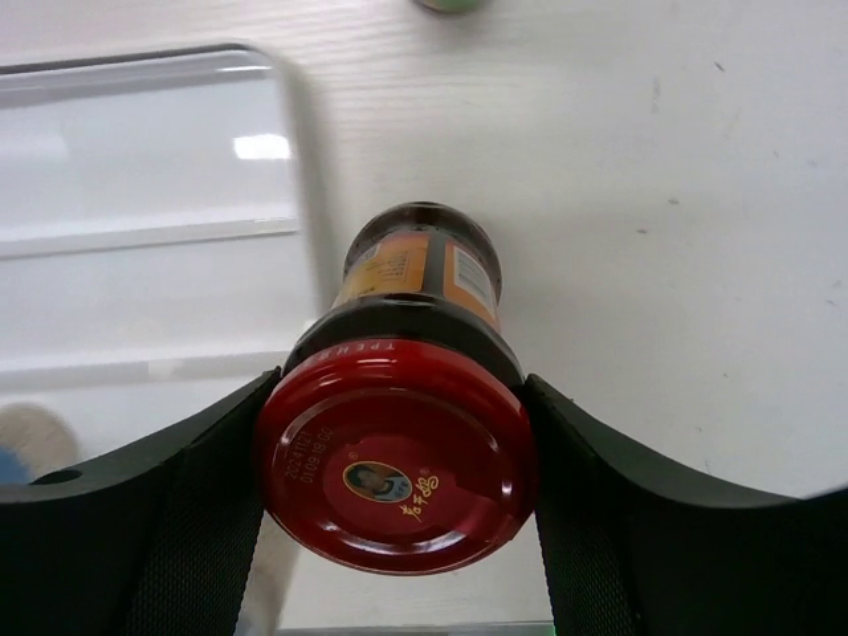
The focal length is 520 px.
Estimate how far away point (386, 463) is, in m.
0.112
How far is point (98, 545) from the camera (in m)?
0.066
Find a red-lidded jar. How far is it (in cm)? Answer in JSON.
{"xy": [395, 451], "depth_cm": 11.0}
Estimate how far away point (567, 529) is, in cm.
10.2
